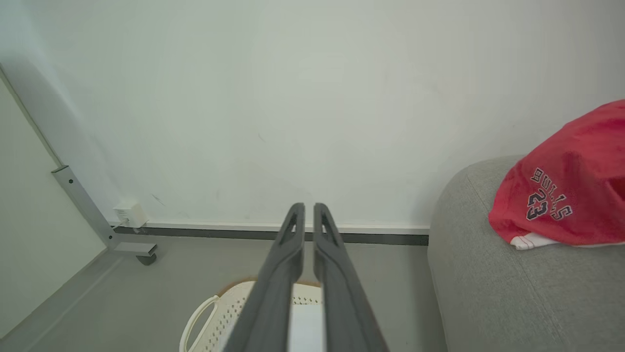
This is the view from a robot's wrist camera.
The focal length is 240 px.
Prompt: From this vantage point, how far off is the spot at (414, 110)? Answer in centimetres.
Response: The spot at (414, 110) sits about 51.8 centimetres away.

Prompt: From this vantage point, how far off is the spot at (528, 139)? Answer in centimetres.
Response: The spot at (528, 139) sits about 49.5 centimetres away.

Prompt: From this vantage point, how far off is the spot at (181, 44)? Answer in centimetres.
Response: The spot at (181, 44) sits about 54.8 centimetres away.

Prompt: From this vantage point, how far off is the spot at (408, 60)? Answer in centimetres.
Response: The spot at (408, 60) sits about 47.0 centimetres away.

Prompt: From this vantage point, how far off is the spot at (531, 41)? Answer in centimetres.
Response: The spot at (531, 41) sits about 40.6 centimetres away.

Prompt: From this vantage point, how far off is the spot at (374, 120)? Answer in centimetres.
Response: The spot at (374, 120) sits about 54.9 centimetres away.

